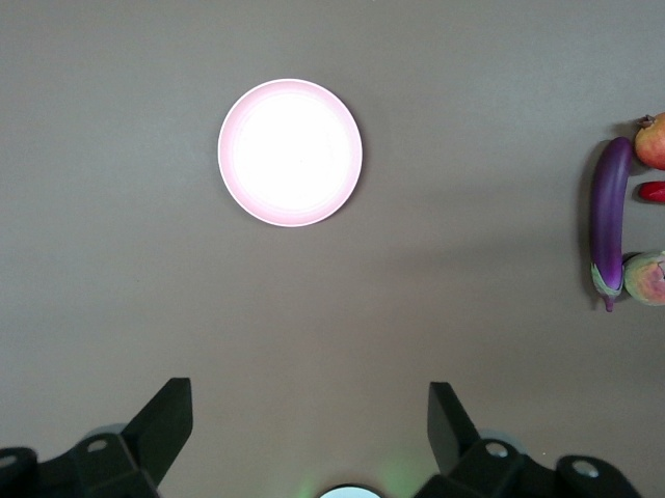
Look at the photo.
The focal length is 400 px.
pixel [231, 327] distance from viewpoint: 630 mm
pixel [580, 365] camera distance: 641 mm
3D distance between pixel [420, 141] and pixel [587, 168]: 247 mm
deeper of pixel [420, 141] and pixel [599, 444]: pixel [599, 444]
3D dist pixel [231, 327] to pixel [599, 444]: 641 mm
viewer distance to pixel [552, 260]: 606 mm
